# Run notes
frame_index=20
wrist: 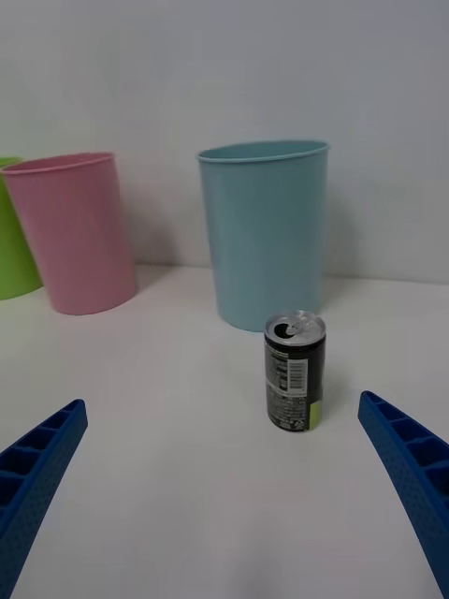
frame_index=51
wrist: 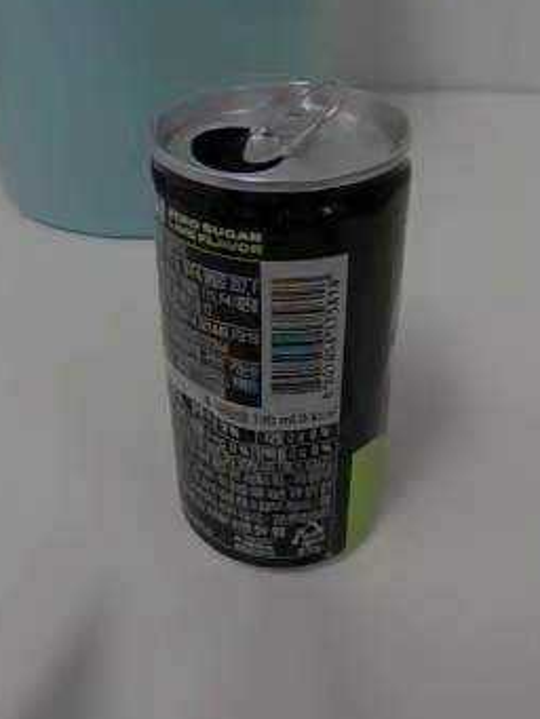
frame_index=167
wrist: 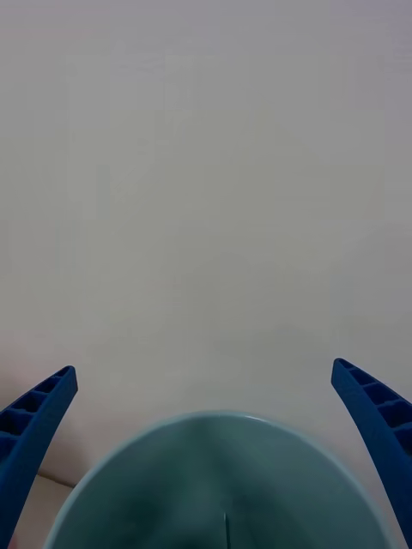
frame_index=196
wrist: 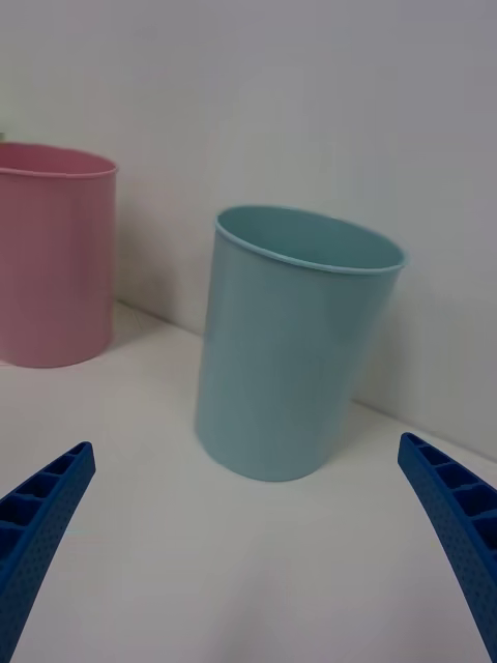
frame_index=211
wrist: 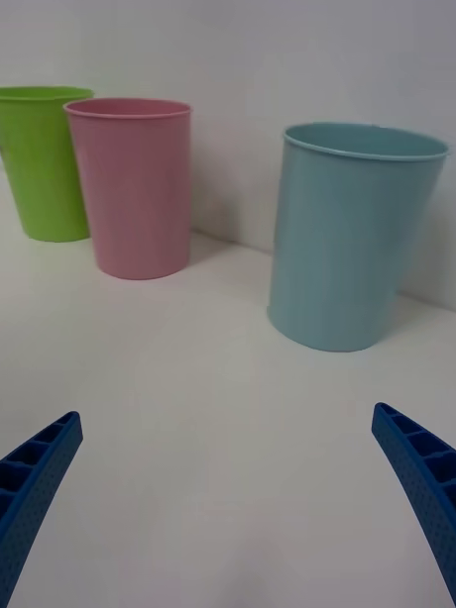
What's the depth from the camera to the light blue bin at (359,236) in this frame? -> 0.368 m from the camera.
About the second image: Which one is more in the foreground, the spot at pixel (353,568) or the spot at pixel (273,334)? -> That's the spot at pixel (273,334).
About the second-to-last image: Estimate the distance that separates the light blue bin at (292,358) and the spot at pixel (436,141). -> Close to 0.251 m.
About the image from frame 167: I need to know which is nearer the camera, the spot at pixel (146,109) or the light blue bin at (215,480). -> The spot at pixel (146,109) is in front.
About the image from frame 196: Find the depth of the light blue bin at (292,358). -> Depth: 0.315 m.
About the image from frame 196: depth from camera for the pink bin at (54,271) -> Somewhere near 0.423 m.
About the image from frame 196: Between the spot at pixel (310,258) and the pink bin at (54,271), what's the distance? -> I'd say 0.268 m.
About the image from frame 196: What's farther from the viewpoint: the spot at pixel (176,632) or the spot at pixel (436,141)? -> The farther one is the spot at pixel (436,141).
